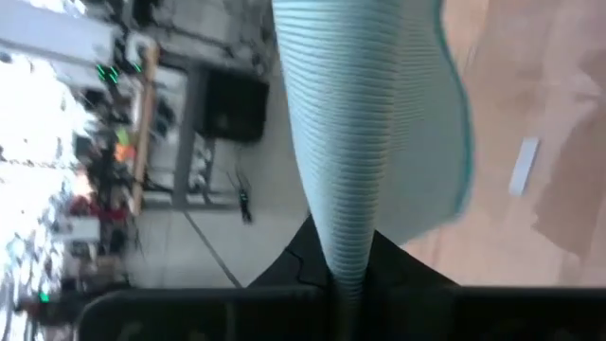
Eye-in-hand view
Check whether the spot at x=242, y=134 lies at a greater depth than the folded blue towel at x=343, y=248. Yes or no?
Yes.
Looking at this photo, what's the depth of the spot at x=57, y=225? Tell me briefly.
Estimated at 3.20m.
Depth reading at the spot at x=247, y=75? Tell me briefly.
Maybe 2.32m.
